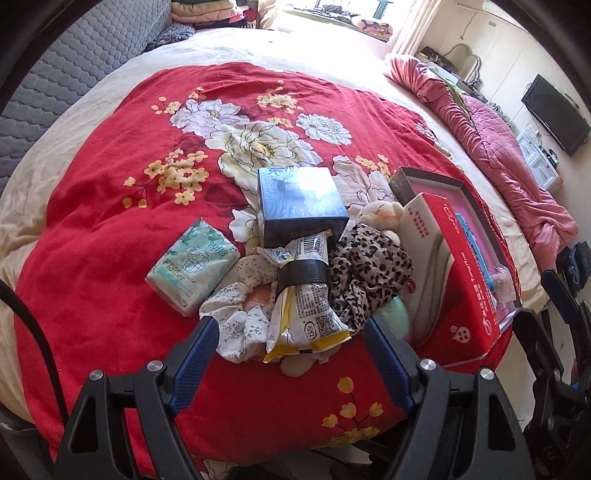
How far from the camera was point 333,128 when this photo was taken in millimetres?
379

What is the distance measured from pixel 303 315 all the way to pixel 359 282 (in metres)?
0.06

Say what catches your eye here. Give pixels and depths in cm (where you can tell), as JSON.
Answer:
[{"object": "red quilt", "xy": [92, 221]}, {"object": "leopard cloth", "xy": [365, 276], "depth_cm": 18.2}, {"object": "taped packet", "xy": [306, 295], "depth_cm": 15.0}, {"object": "tissue pack", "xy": [192, 266], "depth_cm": 18.0}, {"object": "floral scrunchie", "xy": [241, 318], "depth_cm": 16.7}]

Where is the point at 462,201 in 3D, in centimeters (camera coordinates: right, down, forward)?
(36.8, -12.3, 38.3)

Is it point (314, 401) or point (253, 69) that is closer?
point (314, 401)

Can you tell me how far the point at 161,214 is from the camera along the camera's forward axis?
218mm

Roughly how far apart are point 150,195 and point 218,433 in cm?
26.6

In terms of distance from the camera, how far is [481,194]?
1.512 ft

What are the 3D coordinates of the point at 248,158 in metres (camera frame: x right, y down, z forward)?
(-0.062, -0.138, 0.286)

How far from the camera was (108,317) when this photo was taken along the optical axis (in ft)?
0.50

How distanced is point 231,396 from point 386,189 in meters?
0.34

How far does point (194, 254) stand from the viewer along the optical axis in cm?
18.1

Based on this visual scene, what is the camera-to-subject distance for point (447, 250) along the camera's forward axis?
0.18 m

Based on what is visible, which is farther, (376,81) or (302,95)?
(376,81)

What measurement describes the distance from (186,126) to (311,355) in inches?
14.64

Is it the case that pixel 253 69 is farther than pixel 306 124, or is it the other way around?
pixel 253 69

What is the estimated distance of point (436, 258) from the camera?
189 millimetres

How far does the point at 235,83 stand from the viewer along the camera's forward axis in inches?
14.52
